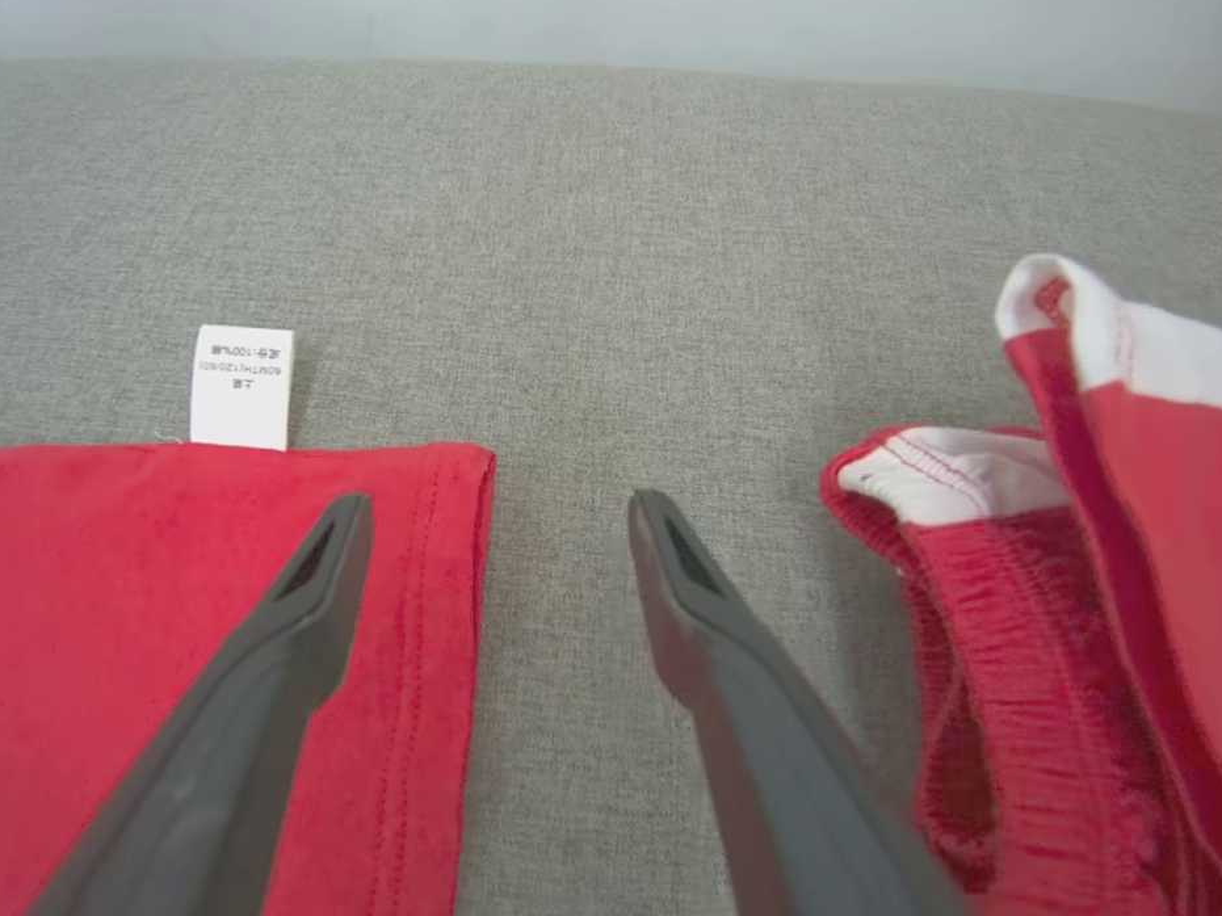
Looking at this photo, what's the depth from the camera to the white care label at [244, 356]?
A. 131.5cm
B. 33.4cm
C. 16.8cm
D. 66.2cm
C. 16.8cm
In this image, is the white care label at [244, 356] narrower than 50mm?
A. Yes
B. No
A. Yes
